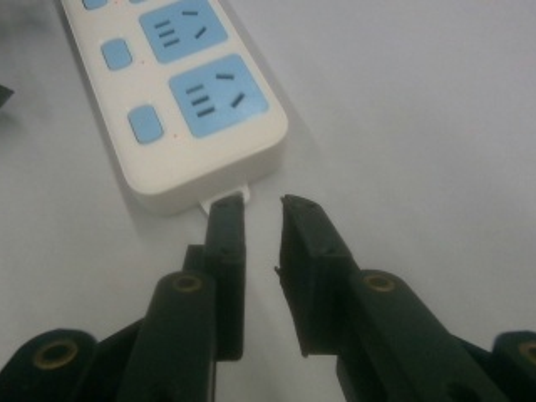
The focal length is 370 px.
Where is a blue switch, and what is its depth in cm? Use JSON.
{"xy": [143, 118], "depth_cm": 15.4}
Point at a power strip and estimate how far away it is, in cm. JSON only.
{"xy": [195, 118], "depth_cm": 15.3}
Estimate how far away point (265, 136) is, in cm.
14.9
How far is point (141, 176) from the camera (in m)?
0.146
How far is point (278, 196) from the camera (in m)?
0.171
